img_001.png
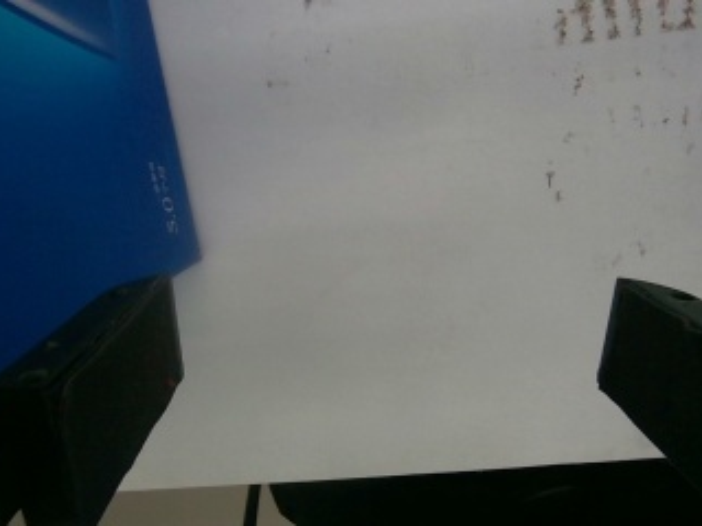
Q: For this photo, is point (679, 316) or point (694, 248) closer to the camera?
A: Point (679, 316).
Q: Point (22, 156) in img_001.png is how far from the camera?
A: 127 mm.
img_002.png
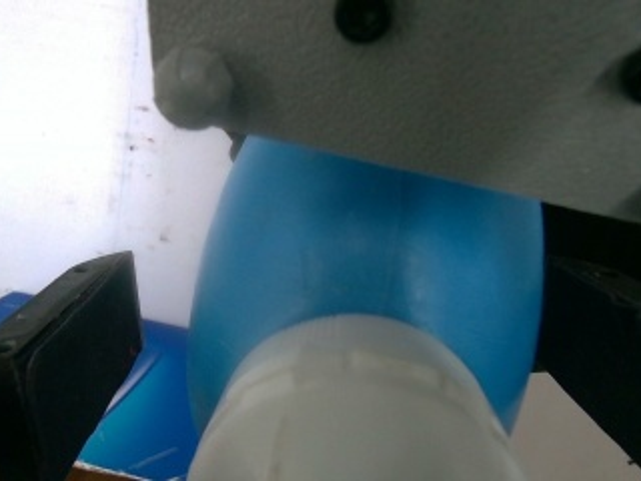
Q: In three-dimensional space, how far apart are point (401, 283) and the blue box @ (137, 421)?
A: 241 mm.
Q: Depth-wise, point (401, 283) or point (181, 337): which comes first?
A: Point (401, 283).
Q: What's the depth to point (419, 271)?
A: 71 mm.
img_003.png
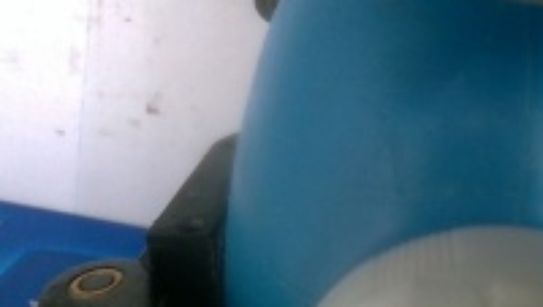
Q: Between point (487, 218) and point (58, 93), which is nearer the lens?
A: Point (487, 218).
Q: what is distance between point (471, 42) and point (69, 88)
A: 331 mm.
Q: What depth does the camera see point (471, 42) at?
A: 63 mm.
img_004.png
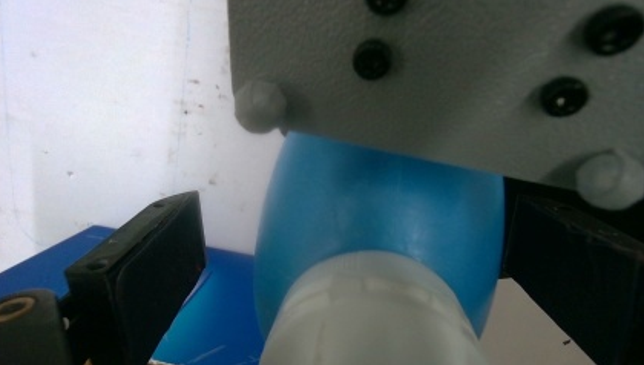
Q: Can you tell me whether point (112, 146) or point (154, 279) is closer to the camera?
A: Point (154, 279).
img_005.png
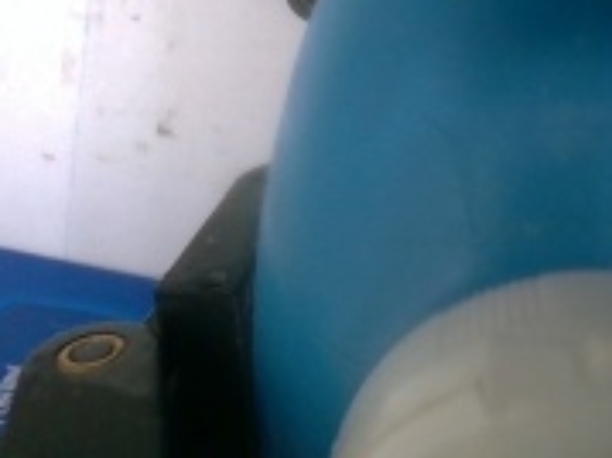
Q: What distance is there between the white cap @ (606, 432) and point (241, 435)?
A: 46 mm.
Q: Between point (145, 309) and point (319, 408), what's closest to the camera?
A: Point (319, 408).
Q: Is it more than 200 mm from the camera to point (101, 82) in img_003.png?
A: Yep.
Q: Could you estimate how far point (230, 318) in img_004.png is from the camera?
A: 269 mm.
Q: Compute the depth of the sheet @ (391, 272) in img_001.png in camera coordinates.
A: 249 mm.
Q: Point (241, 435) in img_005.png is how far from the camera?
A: 85 mm.
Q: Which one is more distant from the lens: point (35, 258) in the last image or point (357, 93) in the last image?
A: Point (35, 258) in the last image.
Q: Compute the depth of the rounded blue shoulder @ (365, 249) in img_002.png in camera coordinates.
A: 71 mm.
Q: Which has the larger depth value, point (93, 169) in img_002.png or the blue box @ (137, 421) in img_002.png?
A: Point (93, 169) in img_002.png.
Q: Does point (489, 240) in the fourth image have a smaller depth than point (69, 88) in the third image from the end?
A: Yep.
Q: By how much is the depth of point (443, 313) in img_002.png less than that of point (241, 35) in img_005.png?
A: 265 mm.
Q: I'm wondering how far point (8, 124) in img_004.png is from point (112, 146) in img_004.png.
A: 110 mm.
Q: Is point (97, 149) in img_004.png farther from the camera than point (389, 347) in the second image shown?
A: Yep.
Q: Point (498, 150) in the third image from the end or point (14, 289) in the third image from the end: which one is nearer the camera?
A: Point (498, 150) in the third image from the end.
